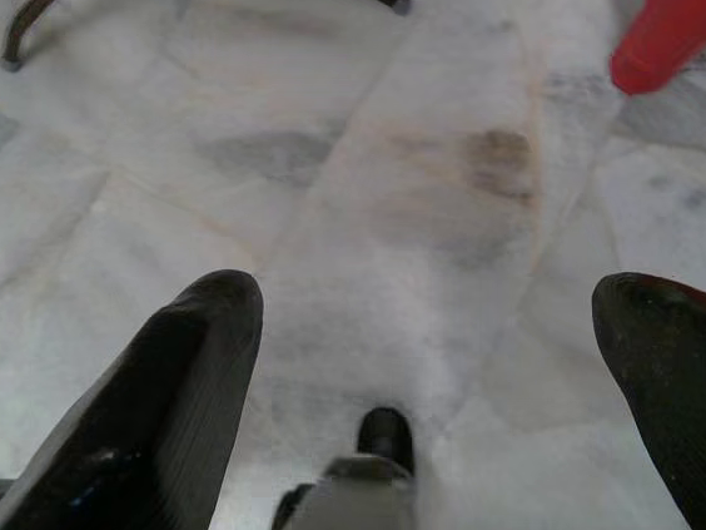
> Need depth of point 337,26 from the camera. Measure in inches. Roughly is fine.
30in.
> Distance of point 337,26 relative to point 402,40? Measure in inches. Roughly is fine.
4in.
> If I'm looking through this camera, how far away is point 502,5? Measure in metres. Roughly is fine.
0.73m.
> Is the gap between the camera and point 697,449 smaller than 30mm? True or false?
False.
